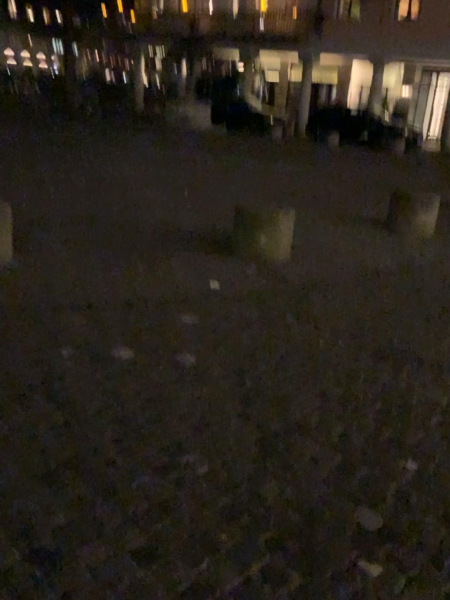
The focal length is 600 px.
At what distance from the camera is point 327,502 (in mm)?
1904

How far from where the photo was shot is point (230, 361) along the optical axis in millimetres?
2818

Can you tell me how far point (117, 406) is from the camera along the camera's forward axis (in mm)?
2355

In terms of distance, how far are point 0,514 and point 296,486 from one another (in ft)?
2.97

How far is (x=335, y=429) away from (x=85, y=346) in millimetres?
1226

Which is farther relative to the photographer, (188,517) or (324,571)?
(188,517)

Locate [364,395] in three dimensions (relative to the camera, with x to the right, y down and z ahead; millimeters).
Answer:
(594, 405, 2597)

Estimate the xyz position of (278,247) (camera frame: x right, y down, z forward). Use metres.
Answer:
(0.41, -0.40, 4.61)

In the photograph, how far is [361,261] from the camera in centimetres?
463

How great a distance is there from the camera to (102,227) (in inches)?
189

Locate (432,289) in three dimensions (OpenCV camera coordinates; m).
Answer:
(1.41, -0.07, 4.11)

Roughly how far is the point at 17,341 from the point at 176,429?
3.39ft

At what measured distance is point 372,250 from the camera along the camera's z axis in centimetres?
497

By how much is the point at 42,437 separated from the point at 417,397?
5.07 ft

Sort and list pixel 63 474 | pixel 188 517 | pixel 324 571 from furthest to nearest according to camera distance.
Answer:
pixel 63 474, pixel 188 517, pixel 324 571

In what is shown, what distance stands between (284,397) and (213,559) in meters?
0.96

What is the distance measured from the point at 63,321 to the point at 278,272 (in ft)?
5.38

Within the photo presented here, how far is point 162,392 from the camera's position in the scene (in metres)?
2.49

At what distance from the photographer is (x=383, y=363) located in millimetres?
2914

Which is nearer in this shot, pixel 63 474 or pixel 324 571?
pixel 324 571

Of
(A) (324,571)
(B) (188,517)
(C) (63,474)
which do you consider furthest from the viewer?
(C) (63,474)

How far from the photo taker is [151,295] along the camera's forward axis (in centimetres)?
356
